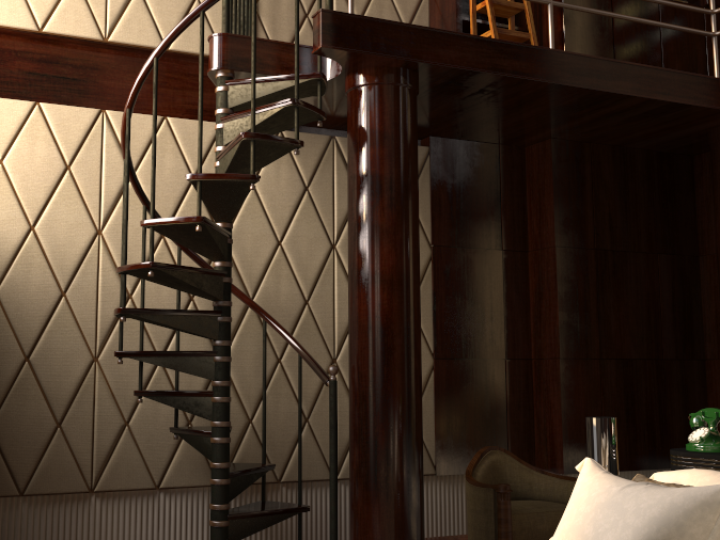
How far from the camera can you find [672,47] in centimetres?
553

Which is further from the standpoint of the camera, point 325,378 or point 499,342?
point 499,342

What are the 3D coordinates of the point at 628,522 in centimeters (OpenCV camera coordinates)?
(60, 56, 217)

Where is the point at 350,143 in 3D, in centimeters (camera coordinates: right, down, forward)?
(-4, -55, 409)

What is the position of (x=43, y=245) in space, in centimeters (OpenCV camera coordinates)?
(-143, -11, 422)

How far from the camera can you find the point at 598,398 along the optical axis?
526cm

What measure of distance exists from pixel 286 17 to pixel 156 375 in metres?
1.96

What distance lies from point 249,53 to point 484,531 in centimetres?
235

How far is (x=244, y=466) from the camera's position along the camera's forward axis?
418cm

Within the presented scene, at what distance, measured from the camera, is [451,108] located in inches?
185

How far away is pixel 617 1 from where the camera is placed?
17.6ft

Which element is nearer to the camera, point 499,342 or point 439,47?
point 439,47

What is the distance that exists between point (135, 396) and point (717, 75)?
10.8 feet

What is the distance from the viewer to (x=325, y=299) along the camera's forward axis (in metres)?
4.84

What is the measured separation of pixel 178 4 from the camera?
4628mm

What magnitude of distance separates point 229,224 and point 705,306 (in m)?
3.08

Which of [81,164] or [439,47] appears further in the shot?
[81,164]

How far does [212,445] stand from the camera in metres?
3.92

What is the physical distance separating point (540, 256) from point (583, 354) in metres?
0.59

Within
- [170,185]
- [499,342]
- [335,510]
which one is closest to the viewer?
[335,510]

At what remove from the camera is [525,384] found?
533 cm

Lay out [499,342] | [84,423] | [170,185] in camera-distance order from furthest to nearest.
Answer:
[499,342] → [170,185] → [84,423]

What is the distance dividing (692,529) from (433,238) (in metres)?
3.17
